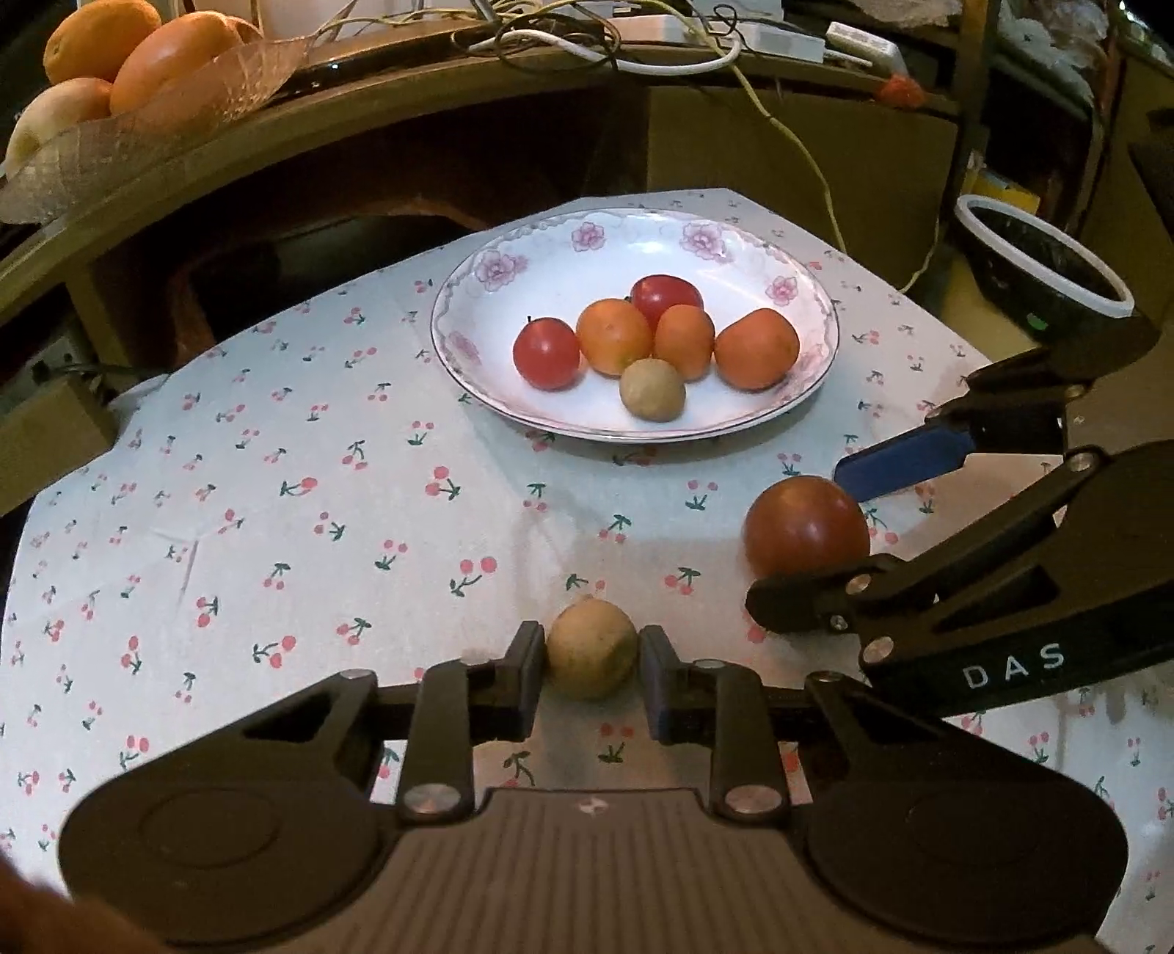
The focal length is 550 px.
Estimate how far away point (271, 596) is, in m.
0.18
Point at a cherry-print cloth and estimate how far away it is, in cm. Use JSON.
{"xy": [293, 514], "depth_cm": 20.2}
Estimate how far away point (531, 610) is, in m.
0.18
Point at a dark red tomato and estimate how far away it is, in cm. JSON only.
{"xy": [805, 525], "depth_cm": 15.1}
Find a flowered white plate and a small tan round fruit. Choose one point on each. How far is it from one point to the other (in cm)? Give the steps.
Flowered white plate: pixel (630, 219), depth ~ 27.9 cm
Small tan round fruit: pixel (591, 649), depth ~ 14.1 cm
Offset across the image ~ 20.2 cm
Depth offset = 27.9 - 14.1 = 13.8 cm
Distance = sqrt(offset across the image**2 + depth offset**2) = sqrt(20.2**2 + 13.8**2) = 24.5 cm
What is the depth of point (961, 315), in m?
0.51
